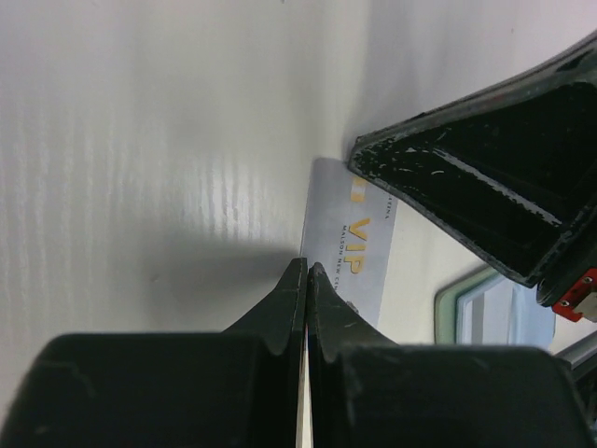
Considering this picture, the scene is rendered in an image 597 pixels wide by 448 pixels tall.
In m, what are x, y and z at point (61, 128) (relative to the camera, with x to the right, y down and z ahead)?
(-0.066, -0.026, 0.099)

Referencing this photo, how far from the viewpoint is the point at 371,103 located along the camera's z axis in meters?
0.16

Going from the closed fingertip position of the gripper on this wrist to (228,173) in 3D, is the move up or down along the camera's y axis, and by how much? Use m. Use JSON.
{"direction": "up", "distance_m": 0.037}

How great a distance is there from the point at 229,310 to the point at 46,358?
0.11 m

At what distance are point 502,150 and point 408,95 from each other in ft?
0.22

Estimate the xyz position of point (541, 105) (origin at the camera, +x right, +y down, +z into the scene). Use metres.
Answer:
(0.071, -0.035, 0.107)

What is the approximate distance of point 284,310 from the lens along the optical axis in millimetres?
93

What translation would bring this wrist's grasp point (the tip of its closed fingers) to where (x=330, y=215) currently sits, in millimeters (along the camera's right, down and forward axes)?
(11, -23, 8)

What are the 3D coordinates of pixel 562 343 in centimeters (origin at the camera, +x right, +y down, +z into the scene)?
(25.4, 11.6, 35.4)

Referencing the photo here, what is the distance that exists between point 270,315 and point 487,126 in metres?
0.09

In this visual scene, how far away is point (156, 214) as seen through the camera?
0.12 m

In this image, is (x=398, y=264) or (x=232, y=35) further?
(x=398, y=264)

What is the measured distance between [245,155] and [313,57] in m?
0.05

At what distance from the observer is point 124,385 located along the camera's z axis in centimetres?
3.1

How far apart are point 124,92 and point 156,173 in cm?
2.5

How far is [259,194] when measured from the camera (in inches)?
5.38

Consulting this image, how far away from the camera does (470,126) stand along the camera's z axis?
4.74 inches

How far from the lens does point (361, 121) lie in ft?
0.52

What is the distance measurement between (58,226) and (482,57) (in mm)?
214

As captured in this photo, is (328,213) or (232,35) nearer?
(232,35)

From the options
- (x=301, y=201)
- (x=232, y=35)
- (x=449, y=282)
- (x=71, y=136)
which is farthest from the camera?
(x=449, y=282)

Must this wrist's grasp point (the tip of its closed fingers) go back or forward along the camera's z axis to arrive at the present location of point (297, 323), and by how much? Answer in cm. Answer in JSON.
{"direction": "back", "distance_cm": 6.4}

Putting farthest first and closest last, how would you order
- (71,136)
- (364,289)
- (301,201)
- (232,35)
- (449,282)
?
(449,282) > (364,289) > (301,201) > (232,35) > (71,136)

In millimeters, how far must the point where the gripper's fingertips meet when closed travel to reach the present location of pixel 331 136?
56

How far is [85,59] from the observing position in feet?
0.32

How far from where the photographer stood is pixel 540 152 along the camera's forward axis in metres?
0.11

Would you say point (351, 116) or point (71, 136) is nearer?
point (71, 136)
